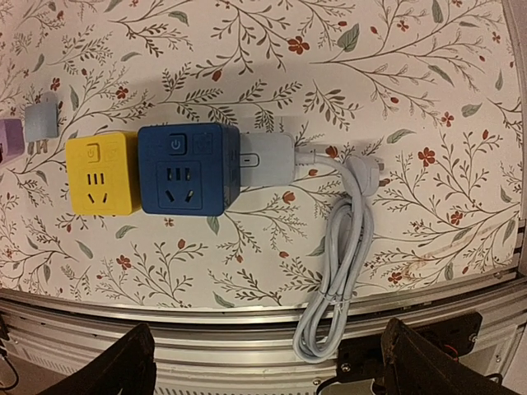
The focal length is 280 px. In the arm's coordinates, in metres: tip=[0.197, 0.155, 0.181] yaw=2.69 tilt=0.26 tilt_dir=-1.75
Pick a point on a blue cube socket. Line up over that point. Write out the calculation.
Blue cube socket: at (189, 162)
Spot straight below the gripper: (279, 218)
Gap right in the picture ≈ -0.052 m
Gap up in the picture ≈ 0.059 m
Picture right, in the arm's axes = (cos(yaw), sin(yaw)) = (cos(2.69), sin(2.69)) = (-0.900, 0.436)
Picture up, in the arm's axes = (-sin(yaw), cos(yaw)) = (-0.436, -0.900)
Move = gap right · picture right + gap up · picture up = -0.052 · (-0.900, 0.436) + 0.059 · (-0.436, -0.900) = (0.021, -0.076) m
Target = tip + move = (0.197, 0.155) + (0.021, -0.076) = (0.218, 0.079) m
Distance to move = √(0.021² + (-0.076)²) = 0.079 m
Lined up already (within 0.02 m)? 0.079 ≥ 0.02, so no
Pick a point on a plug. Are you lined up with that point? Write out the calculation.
Plug: at (366, 170)
Spot straight below the gripper: (279, 218)
Gap right in the picture ≈ 0.078 m
Gap up in the picture ≈ 0.046 m
Picture right, in the arm's axes = (cos(yaw), sin(yaw)) = (cos(2.69), sin(2.69)) = (-0.900, 0.436)
Picture up, in the arm's axes = (-sin(yaw), cos(yaw)) = (-0.436, -0.900)
Move = gap right · picture right + gap up · picture up = 0.078 · (-0.900, 0.436) + 0.046 · (-0.436, -0.900) = (-0.090, -0.007) m
Target = tip + move = (0.197, 0.155) + (-0.090, -0.007) = (0.107, 0.148) m
Distance to move = √((-0.090)² + (-0.007)²) = 0.090 m
Lined up (within 0.02 m)? 0.090 ≥ 0.02, so no
